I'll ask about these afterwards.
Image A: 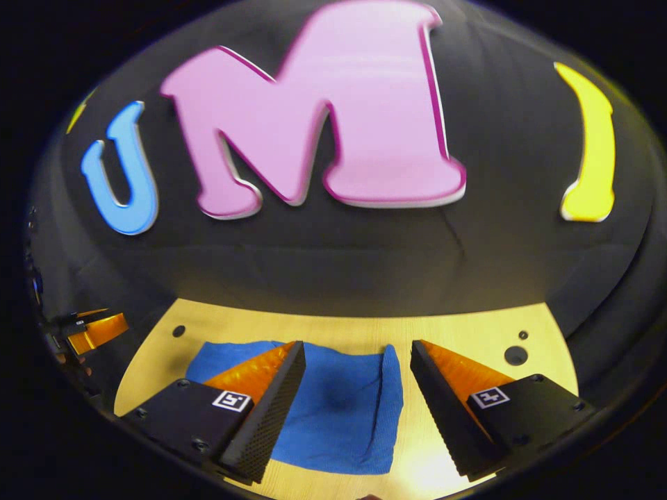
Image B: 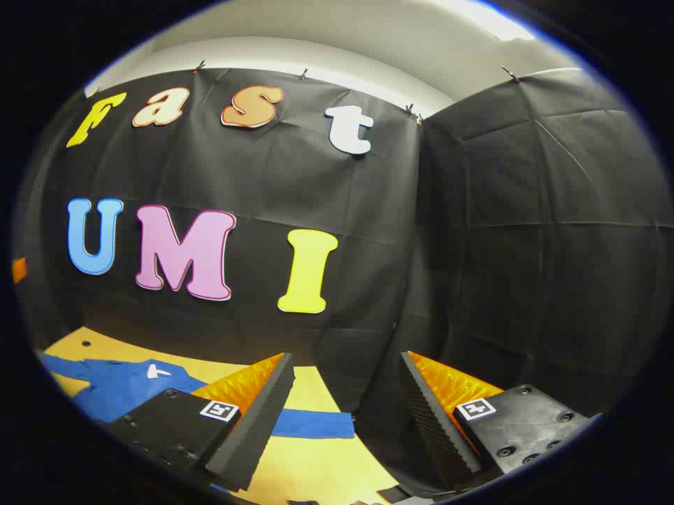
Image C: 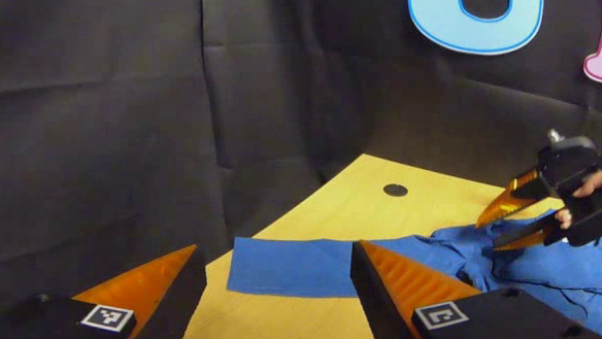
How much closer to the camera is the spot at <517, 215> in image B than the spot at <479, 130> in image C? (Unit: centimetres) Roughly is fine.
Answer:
17 cm
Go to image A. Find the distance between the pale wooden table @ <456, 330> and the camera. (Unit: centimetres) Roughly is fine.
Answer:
About 39 cm
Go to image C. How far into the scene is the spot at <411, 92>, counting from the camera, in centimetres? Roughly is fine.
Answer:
About 66 cm
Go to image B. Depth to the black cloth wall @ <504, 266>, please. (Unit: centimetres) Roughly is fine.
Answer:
About 49 cm
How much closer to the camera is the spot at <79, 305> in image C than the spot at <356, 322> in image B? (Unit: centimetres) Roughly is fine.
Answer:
77 cm
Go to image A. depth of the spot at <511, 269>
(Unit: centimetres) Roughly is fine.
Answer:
About 29 cm
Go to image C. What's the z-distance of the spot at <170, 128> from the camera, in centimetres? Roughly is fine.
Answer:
About 66 cm
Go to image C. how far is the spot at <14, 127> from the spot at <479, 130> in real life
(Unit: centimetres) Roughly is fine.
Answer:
About 91 cm
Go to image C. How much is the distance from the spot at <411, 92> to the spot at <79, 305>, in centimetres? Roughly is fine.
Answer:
About 70 cm
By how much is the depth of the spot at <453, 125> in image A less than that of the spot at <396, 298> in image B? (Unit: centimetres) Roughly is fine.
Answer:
70 cm
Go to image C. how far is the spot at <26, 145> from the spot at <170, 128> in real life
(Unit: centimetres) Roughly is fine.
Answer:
About 31 cm
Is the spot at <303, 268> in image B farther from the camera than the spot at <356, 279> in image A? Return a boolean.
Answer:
True
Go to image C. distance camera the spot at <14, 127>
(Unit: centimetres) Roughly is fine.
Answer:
About 41 cm
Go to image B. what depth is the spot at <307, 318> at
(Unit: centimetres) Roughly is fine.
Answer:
About 78 cm
